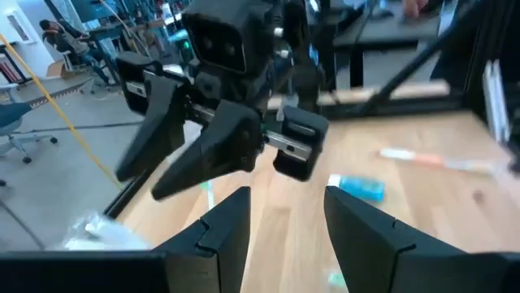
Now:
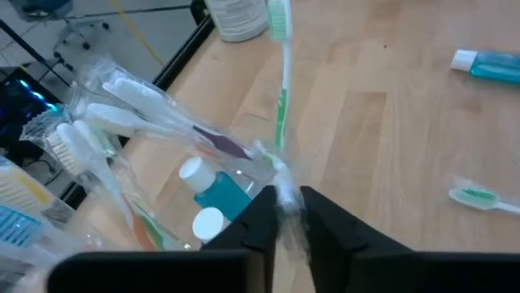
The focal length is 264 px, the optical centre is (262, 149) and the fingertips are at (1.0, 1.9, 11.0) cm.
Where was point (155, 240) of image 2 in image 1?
out of view
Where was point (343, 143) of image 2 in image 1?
[261, 248]
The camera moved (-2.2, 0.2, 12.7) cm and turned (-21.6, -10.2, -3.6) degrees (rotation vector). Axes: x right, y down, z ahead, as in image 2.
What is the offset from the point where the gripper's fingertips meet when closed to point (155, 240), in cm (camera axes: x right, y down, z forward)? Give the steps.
In image 1: out of view, so can't triangulate
Estimated depth ≈ 19.0 cm
Right of the camera = (x - centre x) × depth / focal length = (155 - 262) × 19.0 / 264 = -7.7 cm
Down from the camera = (y - centre y) × depth / focal length = (240 - 149) × 19.0 / 264 = 6.5 cm
Offset = (right, down, depth) - fingertips = (-7.7, 6.5, 19.0) - (1.0, 1.9, 11.0) = (-8.7, 4.6, 8.0) cm
Between the fingers? no
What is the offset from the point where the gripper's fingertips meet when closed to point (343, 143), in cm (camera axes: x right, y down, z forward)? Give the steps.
In image 1: (261, 248)
Lens distortion: small
With the camera's turn undone = (261, 248) rotated by (21.6, 10.2, 3.6) degrees = (305, 146)
Shift in x = 305 - 343 = -38 px
Pixels from centre = 305 - 262 = 43 px
Depth = (focal length × move right - pixels from centre × move ahead) / shift = (264 × (-2.2) - 43 × 12.7) / (-38) = (-580.8 - 546.1) / (-38) = -1126.9 / (-38) = 29.7 cm
Right of the camera = (x - centre x) × depth / focal length = (343 - 262) × 29.7 / 264 = 9.1 cm
Down from the camera = (y - centre y) × depth / focal length = (143 - 149) × 29.7 / 264 = -0.7 cm
Offset = (right, down, depth) - fingertips = (9.1, -0.7, 29.7) - (1.0, 1.9, 11.0) = (8.1, -2.6, 18.7) cm
Between the fingers? no
